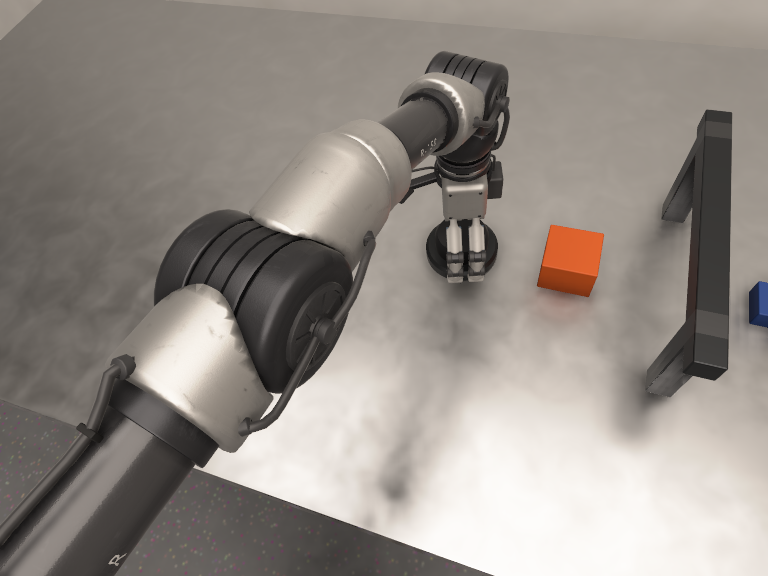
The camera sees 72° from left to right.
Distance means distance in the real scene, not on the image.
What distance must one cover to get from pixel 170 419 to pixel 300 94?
2.804ft

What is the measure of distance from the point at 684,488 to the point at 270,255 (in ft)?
1.768

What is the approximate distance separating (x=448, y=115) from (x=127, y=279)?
1.973ft

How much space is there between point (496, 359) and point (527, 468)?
0.457 ft

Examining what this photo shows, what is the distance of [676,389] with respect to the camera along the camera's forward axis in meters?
0.610

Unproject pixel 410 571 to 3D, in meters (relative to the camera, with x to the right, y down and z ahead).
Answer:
(0.069, 0.736, 1.366)

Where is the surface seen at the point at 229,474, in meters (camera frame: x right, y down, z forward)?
(-0.191, 0.230, 0.649)

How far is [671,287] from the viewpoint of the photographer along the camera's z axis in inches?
27.83

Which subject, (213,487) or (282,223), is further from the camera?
(213,487)

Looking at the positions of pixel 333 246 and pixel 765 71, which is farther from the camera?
pixel 765 71

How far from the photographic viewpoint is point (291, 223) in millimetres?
329

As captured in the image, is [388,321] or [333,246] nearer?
[333,246]

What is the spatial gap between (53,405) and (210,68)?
2.361 feet

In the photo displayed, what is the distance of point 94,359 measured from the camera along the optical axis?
75.8cm

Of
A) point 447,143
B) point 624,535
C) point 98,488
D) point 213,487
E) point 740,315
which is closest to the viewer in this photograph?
point 98,488

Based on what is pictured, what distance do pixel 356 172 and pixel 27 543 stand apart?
0.883 feet

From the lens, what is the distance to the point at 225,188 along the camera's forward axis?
2.964 ft

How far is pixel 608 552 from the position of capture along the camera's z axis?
1.831 ft

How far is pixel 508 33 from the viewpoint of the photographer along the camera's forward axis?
1.027 m

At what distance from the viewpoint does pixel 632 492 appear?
585mm

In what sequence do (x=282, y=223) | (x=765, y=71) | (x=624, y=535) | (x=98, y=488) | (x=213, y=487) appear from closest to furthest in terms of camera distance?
(x=98, y=488) < (x=282, y=223) < (x=624, y=535) < (x=765, y=71) < (x=213, y=487)

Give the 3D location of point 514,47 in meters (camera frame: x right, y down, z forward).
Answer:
(0.249, -0.459, 1.003)

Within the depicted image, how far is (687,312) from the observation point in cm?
54.1
